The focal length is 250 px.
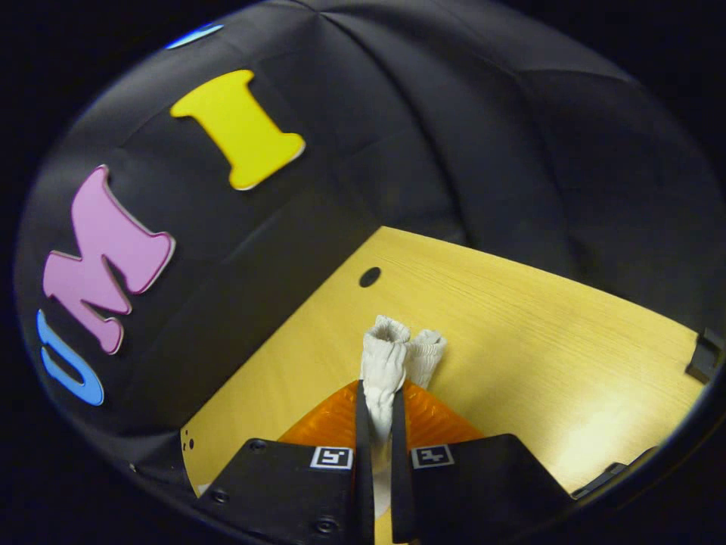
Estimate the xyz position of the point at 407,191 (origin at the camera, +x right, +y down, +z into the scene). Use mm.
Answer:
(113, -240, 596)

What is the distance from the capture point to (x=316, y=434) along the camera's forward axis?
0.251 feet

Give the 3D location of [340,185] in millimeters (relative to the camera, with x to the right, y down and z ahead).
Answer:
(-55, -236, 547)

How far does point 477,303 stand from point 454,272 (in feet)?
0.28

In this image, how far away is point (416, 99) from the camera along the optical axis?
45.2 cm

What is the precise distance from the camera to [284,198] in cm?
49.8

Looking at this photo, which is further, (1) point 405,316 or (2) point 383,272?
(2) point 383,272

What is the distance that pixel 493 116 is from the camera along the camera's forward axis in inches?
14.92

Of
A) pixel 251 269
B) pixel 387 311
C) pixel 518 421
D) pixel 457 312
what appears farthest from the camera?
pixel 251 269

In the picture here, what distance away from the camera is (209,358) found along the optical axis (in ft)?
1.67

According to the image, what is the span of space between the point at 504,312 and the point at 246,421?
538 millimetres

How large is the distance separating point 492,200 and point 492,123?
224 mm

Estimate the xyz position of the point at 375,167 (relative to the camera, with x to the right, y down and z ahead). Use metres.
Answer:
(0.029, -0.303, 0.566)

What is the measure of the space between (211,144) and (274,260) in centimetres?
33.6

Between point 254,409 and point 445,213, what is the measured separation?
71.3 cm

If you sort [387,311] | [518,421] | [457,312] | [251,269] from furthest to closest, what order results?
[251,269], [387,311], [457,312], [518,421]

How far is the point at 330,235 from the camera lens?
0.58 metres

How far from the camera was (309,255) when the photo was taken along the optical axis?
1.883 feet

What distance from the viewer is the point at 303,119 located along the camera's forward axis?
1.421 feet

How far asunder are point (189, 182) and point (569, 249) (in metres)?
0.89

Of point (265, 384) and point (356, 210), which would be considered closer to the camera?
point (265, 384)

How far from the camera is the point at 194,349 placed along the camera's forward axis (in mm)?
477
